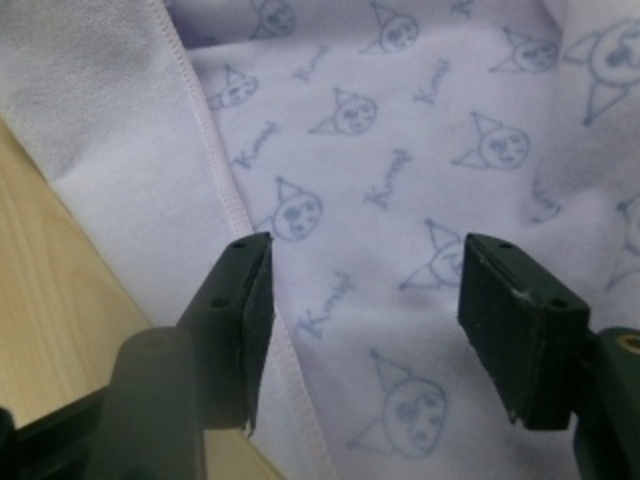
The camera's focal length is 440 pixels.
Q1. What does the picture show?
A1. A black two-fingered gripper is over a pale lavender cloth printed with blue cartoon faces and lettering, with a light wooden surface visible at the left.

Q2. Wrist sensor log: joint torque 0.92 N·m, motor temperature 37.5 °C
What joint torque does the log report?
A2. The joint torque is 0.92 N·m.

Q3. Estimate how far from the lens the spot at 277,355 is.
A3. Approx. 12.3 cm

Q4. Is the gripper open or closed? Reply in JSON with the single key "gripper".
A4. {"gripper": "open"}

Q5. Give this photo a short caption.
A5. Gripper above a printed cloth

